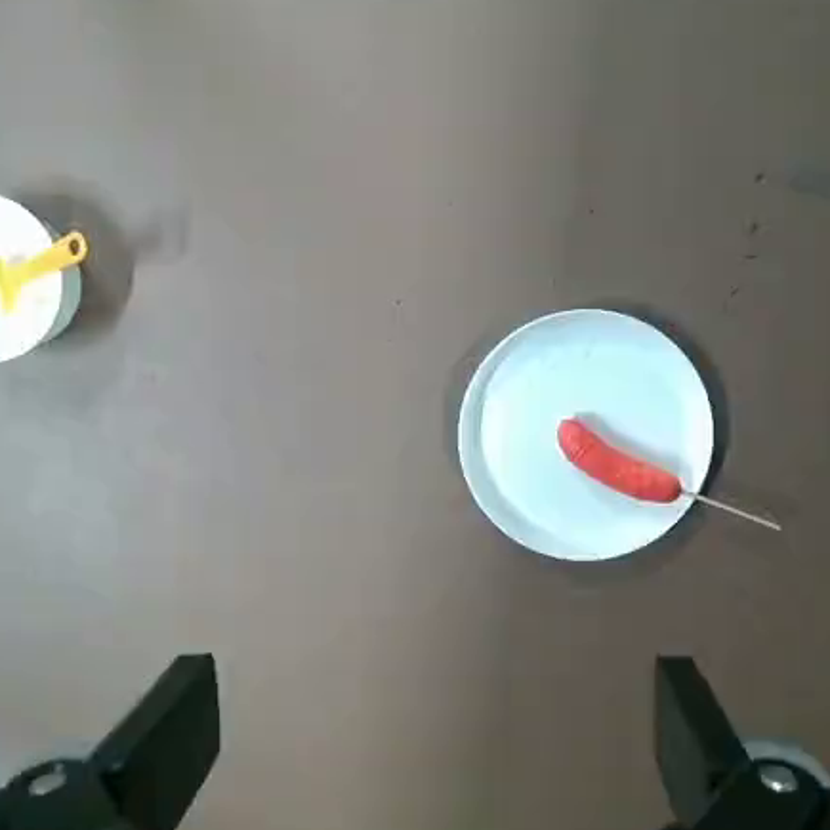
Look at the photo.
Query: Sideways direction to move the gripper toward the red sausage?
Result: Right
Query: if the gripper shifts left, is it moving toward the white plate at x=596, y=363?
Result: No
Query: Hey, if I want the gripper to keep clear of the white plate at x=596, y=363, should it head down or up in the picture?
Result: Down
